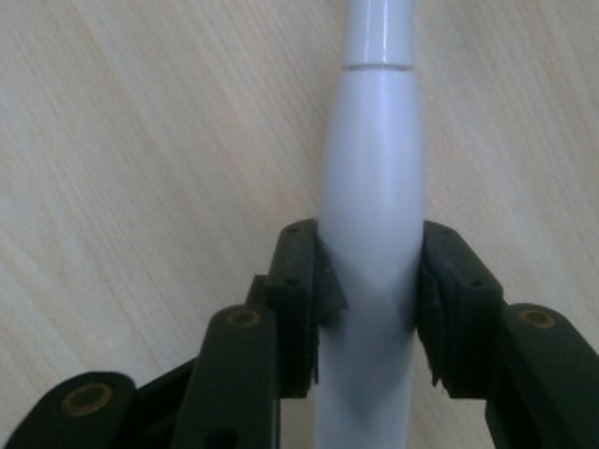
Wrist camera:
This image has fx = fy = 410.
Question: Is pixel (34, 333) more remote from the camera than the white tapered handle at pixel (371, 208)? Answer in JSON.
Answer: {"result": true}

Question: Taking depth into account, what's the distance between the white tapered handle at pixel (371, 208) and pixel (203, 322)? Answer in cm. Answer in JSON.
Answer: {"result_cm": 7.9}

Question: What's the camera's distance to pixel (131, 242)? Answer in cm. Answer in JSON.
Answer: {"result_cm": 13.3}

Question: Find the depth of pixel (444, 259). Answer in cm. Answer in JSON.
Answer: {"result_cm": 8.0}

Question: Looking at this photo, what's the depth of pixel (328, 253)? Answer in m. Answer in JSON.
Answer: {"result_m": 0.088}

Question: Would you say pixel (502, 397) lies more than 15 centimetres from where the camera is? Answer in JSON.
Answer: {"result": false}

